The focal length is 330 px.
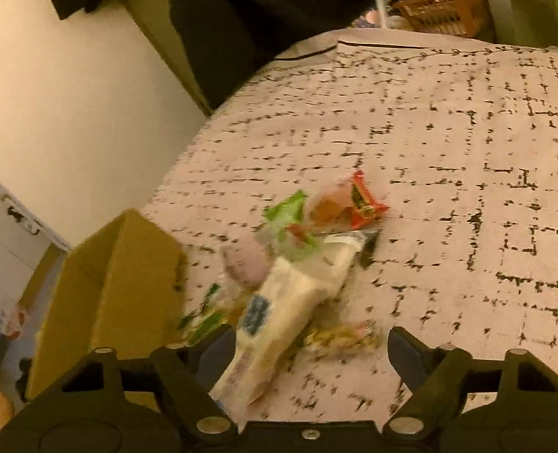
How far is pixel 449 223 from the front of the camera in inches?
8.61

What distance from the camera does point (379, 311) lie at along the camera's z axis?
210 millimetres

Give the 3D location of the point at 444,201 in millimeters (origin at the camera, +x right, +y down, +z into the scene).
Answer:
(128, -21, 234)

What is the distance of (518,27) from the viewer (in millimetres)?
403

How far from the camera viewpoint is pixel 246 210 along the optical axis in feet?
1.203

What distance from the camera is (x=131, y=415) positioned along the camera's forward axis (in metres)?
0.054

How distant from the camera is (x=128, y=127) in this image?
4.329 feet

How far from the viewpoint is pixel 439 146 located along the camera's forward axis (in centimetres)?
27.2

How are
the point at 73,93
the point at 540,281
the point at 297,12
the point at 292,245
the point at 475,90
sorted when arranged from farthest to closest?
the point at 73,93 → the point at 297,12 → the point at 475,90 → the point at 292,245 → the point at 540,281

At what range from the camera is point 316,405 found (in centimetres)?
19.1

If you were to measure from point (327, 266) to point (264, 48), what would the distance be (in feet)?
1.603

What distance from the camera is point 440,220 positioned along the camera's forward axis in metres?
0.226

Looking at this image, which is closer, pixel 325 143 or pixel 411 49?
pixel 325 143

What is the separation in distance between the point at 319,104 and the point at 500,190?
10.60 inches

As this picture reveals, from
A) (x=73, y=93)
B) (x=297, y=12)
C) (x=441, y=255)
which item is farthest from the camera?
(x=73, y=93)

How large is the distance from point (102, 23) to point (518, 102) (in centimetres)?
155.6

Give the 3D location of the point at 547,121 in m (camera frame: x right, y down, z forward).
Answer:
(0.241, -0.104, 0.216)

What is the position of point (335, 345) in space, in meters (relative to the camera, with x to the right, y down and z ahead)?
(0.036, 0.076, 0.199)

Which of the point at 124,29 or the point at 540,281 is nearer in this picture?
the point at 540,281

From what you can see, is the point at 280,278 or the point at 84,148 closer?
the point at 280,278

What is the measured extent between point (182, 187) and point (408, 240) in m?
0.356

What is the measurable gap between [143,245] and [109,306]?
82 mm

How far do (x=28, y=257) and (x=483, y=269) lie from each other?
2654 millimetres
